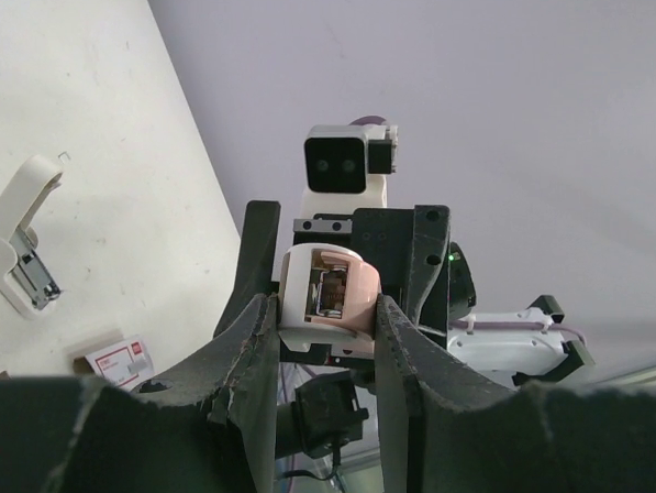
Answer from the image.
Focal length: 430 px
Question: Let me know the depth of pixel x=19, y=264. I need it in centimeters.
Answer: 26.8 cm

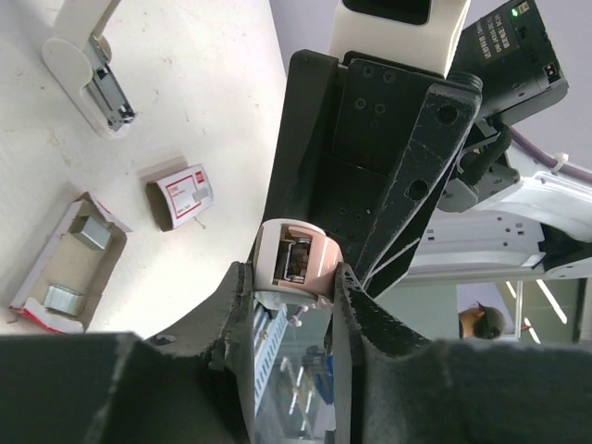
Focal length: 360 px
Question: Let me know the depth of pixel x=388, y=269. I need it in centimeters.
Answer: 19.7 cm

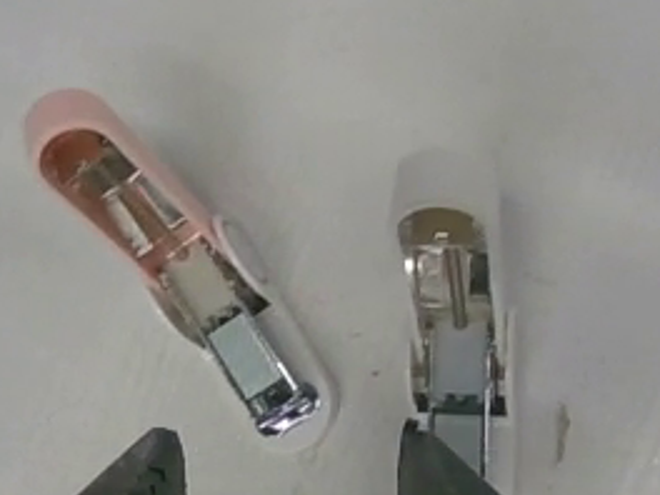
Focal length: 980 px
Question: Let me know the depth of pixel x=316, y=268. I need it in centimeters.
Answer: 27.5 cm

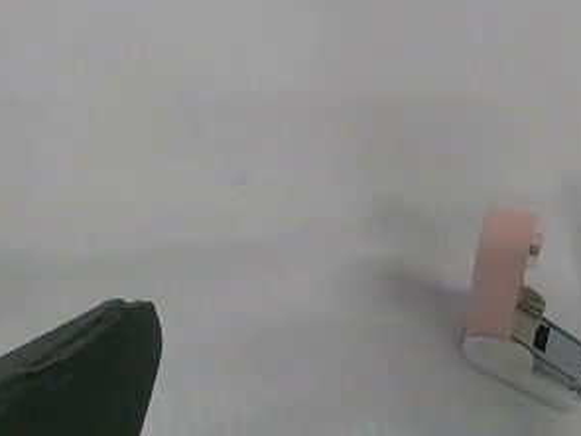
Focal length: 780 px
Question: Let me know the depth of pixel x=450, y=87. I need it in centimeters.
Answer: 33.2 cm

